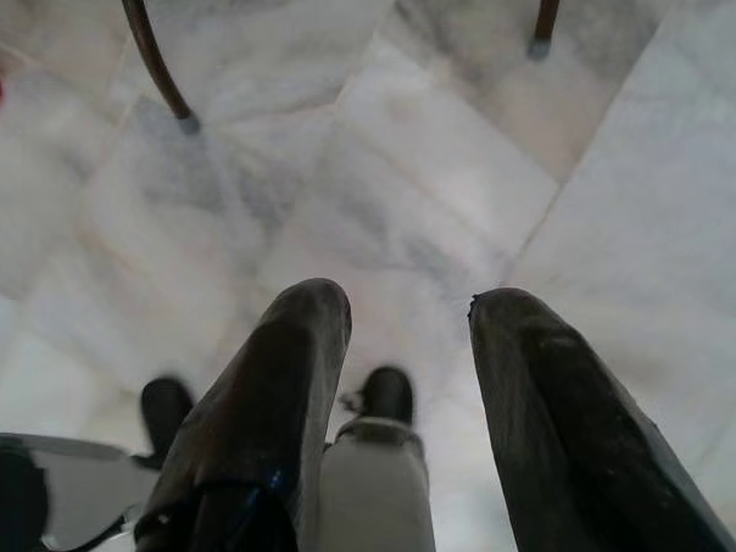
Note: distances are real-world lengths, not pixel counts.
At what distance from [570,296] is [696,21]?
0.379 metres

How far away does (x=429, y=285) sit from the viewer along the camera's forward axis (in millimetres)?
641

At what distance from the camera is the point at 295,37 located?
25.89 inches

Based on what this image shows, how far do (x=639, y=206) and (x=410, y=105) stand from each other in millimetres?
318

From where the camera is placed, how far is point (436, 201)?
25.22 inches

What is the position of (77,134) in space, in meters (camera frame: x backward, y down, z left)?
(-0.681, -0.194, 0.398)

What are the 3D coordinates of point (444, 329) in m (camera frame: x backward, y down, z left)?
(-0.639, 0.069, -0.098)

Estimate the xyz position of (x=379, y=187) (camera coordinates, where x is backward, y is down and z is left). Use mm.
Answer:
(-647, -116, -15)

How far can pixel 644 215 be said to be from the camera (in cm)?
62.0

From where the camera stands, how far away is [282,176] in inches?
25.86

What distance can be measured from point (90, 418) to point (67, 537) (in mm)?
352

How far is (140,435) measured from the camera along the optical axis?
675mm

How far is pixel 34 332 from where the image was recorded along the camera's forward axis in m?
0.684

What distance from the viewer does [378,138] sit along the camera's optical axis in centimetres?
64.8

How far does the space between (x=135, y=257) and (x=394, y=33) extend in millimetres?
456

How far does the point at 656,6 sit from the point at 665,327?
405 millimetres

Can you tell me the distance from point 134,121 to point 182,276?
8.68 inches

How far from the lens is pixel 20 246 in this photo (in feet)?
2.252
